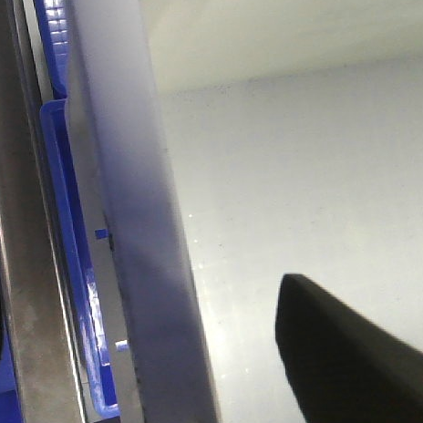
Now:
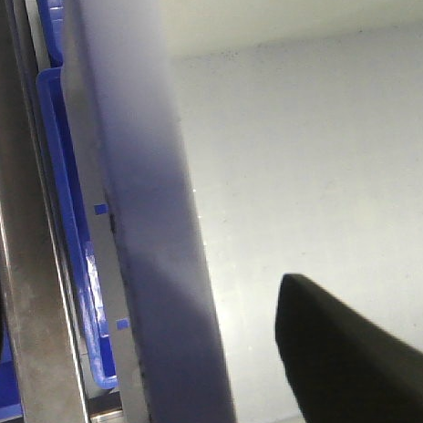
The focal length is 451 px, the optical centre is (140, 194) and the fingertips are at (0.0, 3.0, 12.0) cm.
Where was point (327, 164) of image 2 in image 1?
[317, 190]
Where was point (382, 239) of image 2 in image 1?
[372, 262]
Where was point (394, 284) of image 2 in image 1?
[385, 307]
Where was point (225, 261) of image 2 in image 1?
[221, 283]
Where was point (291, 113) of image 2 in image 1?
[281, 142]
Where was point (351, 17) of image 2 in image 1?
[334, 54]
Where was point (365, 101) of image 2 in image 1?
[351, 131]
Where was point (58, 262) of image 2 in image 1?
[60, 284]
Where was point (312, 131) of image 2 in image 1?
[302, 159]
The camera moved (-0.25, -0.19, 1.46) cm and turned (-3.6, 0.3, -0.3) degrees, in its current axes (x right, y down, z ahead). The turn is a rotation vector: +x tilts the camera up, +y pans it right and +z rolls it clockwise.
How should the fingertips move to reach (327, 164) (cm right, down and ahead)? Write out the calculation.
Same point in image 1: (317, 190)
Lens distortion: small
Without the rotation = (317, 190) rotated by (3.6, -0.3, 0.3) degrees = (315, 163)
Disparity in x = 315 − 327 = -12 px
Pixels from centre = 315 − 140 = 175 px
Depth = (focal length × move right − pixels from centre × move ahead) ÷ disparity = (451 × (-0.25) − 175 × 1.46) ÷ (-12) = (-112.75 − 255.5) ÷ (-12) = -368.25 ÷ (-12) = 30.7 cm
Right of the camera = (x − centre x) × depth ÷ focal length = (327 − 140) × 30.7 ÷ 451 = 12.7 cm
Down from the camera = (y − centre y) × depth ÷ focal length = (164 − 194) × 30.7 ÷ 451 = -2.0 cm
Offset = (right, down, depth) − fingertips = (12.7, -2.0, 30.7) − (0.0, 3.0, 12.0) = (12.7, -5.0, 18.7) cm
Would closing now pinch that exact spot? no
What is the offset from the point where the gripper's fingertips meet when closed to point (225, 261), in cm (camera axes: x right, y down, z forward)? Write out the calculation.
Same point in image 1: (221, 283)
Lens distortion: small
Without the rotation = (221, 283) rotated by (3.6, -0.3, 0.3) degrees = (217, 254)
Disparity in x = 217 − 225 = -8 px, too small to triangulate
Estimated depth ≈ 29.4 cm
Right of the camera = (x − centre x) × depth ÷ focal length = (225 − 140) × 29.4 ÷ 451 = 5.5 cm
Down from the camera = (y − centre y) × depth ÷ focal length = (261 − 194) × 29.4 ÷ 451 = 4.4 cm
Offset = (right, down, depth) − fingertips = (5.5, 4.4, 29.4) − (0.0, 3.0, 12.0) = (5.5, 1.4, 17.4) cm
Would closing now pinch that exact spot? no
